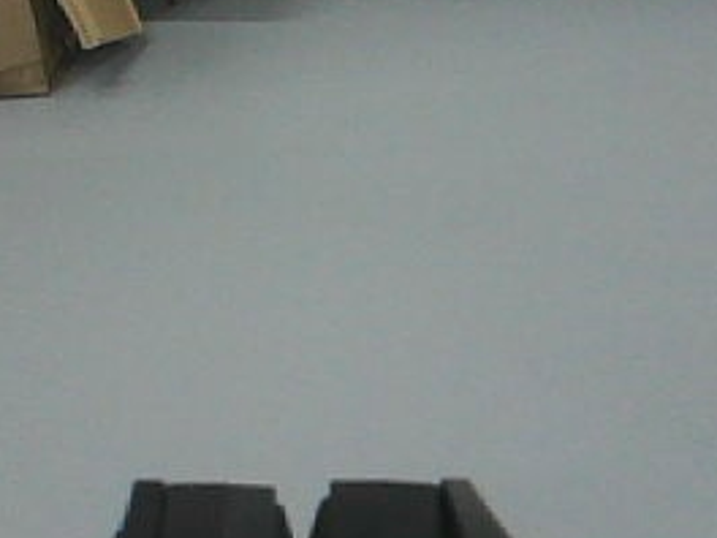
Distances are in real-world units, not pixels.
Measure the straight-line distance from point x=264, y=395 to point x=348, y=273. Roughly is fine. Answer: 0.3 meters
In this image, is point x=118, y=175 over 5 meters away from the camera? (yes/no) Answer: no
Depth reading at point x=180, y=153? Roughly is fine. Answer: 2.1 meters
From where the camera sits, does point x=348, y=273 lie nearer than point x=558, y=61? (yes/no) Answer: yes
